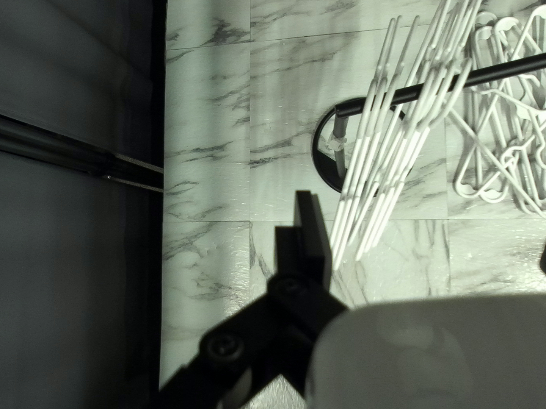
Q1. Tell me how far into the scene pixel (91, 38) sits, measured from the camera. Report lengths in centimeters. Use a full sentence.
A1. The camera sees pixel (91, 38) at a depth of 72.4 centimeters.

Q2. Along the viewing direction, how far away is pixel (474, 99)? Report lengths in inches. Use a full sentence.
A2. Measured from the camera, pixel (474, 99) is 25.2 inches away.

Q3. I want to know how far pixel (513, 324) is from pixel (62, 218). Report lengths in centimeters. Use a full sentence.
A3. Pixel (513, 324) and pixel (62, 218) sit about 67.8 centimeters from each other.

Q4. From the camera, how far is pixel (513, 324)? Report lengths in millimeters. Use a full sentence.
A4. The z-distance from the camera to pixel (513, 324) is 78 millimeters.

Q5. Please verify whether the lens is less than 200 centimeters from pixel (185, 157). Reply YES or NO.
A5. YES

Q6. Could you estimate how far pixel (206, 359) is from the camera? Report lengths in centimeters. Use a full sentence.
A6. The estimated depth of pixel (206, 359) from the camera is 9.5 centimeters.

